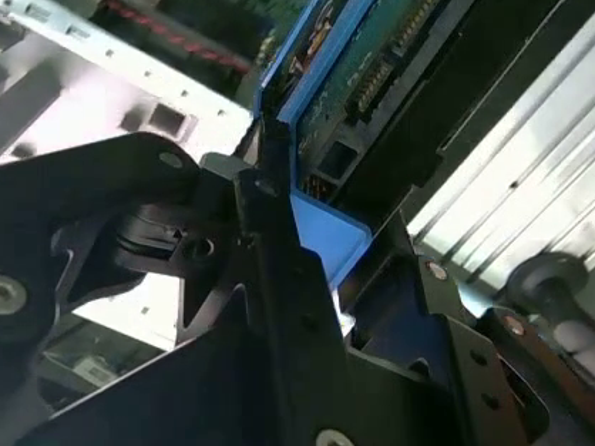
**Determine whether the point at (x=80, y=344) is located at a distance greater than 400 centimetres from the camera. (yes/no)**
no

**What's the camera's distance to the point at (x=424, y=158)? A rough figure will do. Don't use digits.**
thirteen centimetres

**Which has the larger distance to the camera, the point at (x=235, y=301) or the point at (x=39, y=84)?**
the point at (x=39, y=84)

